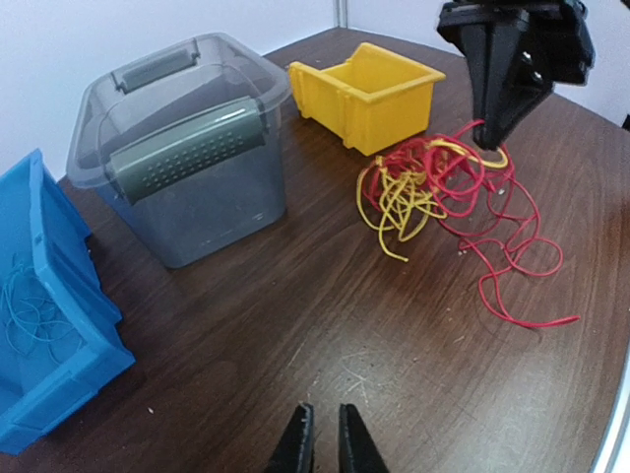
Compared with the left side of the image, does the right side show less or more of the grey bin at pixel (x=175, y=140)? -> less
Does dragging the blue bin at pixel (x=62, y=350) rightward take it away from the middle of the image? -> no
If the photo were rotated a quarter turn counterclockwise, would the blue bin at pixel (x=62, y=350) end up nearer the bottom or top? -> bottom
